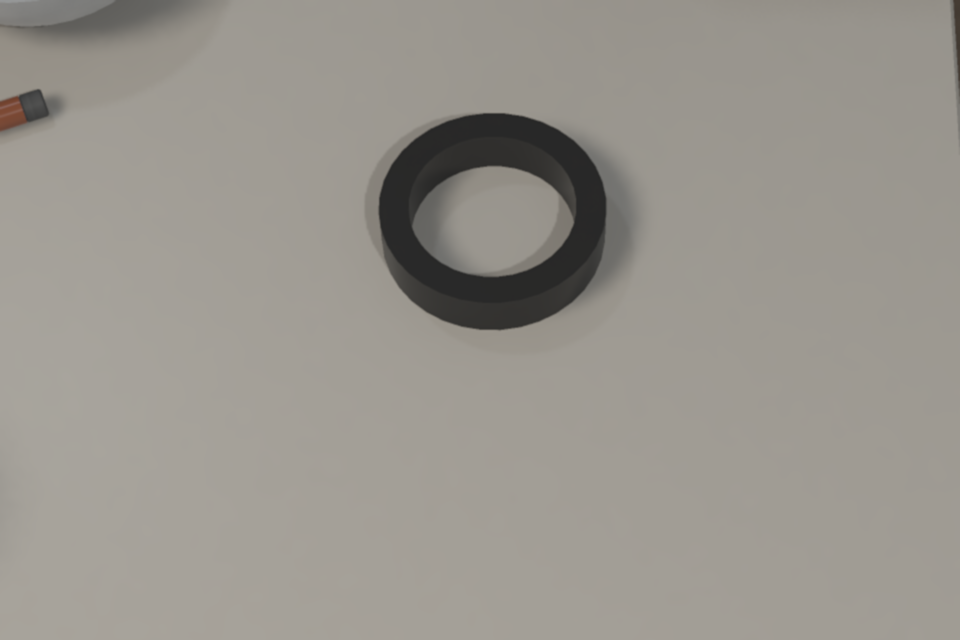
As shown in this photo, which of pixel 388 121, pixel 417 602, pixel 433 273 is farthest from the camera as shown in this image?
pixel 388 121

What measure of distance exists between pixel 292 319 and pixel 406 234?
65 mm

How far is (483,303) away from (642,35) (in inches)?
7.30

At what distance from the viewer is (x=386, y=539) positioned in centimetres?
83.1

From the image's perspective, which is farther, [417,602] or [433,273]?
[433,273]

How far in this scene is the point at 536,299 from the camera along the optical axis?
866mm

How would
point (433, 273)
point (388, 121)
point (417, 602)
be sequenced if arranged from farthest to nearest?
point (388, 121) > point (433, 273) > point (417, 602)

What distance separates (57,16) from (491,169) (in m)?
0.219

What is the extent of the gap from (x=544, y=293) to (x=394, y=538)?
0.417 feet

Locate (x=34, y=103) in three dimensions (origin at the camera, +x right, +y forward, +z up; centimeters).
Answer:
(-21.3, 93.6, 10.3)

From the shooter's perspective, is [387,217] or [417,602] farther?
[387,217]

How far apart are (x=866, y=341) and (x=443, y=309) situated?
0.189 m

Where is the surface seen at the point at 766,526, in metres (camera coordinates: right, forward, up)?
(0.121, 0.830, -0.087)

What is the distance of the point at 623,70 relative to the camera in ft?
3.131

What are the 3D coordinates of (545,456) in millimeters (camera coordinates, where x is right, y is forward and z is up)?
(28, 850, -59)

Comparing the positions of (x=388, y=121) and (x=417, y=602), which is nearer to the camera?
(x=417, y=602)

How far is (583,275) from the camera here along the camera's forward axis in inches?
34.61

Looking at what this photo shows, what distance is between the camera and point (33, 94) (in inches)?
36.92

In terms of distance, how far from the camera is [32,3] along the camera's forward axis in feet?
3.002

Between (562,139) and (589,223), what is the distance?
48mm

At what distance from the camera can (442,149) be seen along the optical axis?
2.965ft

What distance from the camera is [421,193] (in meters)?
0.912

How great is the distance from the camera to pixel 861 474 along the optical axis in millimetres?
842
